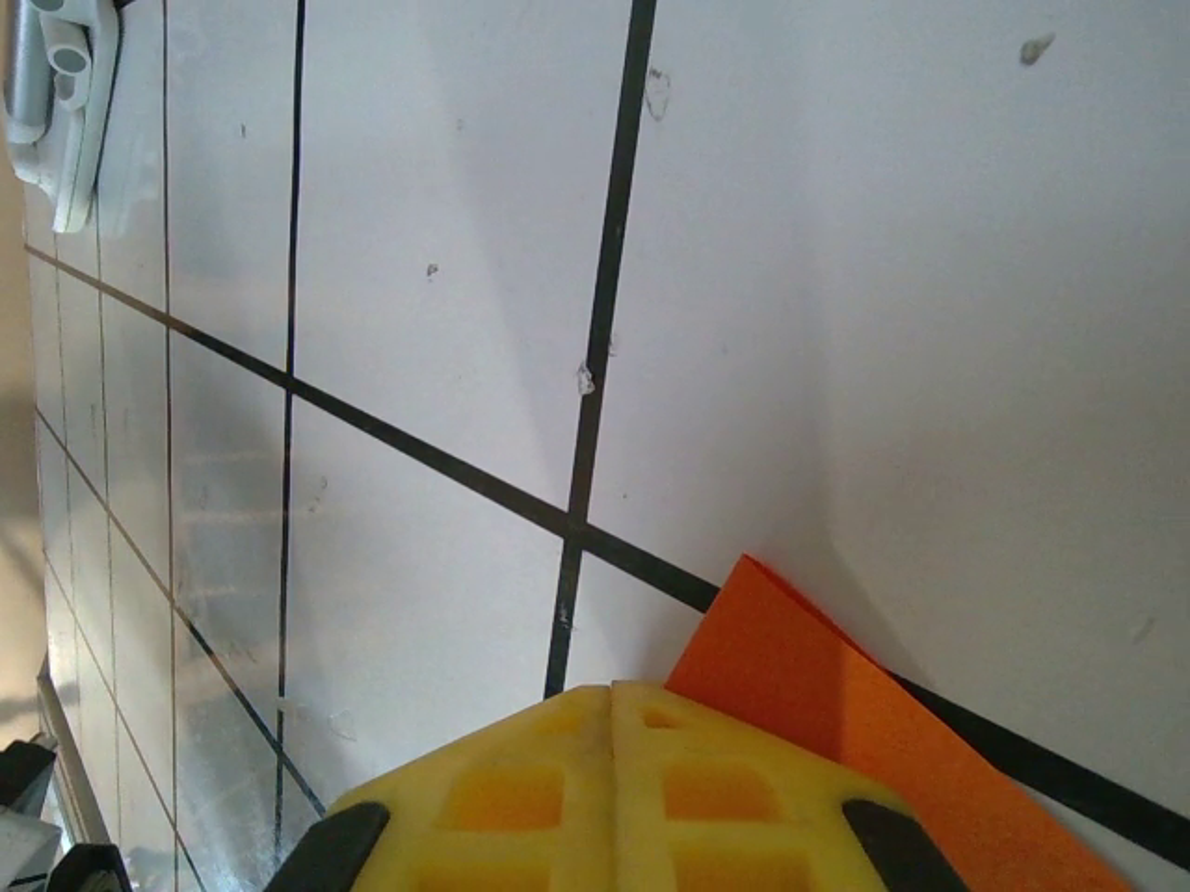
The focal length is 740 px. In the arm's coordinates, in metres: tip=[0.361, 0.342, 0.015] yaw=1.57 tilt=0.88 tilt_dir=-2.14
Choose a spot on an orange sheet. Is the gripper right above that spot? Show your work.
Orange sheet: pixel (766, 660)
Where the gripper would land: (635, 714)
Gap right in the image ~ 0.023 m
Gap up in the image ~ 0.012 m
Image right, in the arm's axes = (cos(yaw), sin(yaw)) = (cos(1.57), sin(1.57)) = (0.001, 1.000)
Image up, in the arm's axes = (-sin(yaw), cos(yaw)) = (-1.000, 0.001)
Move = gap right * image right + gap up * image up = 0.023 * (0.001, 1.000) + 0.012 * (-1.000, 0.001) = (-0.012, 0.023) m
New position = tip + move = (0.361, 0.342) + (-0.012, 0.023) = (0.349, 0.365) m
Distance to move = sqrt((-0.012)**2 + 0.023**2) = 0.026 m
Lined up (within 0.02 m)? 0.026 >= 0.02, so no
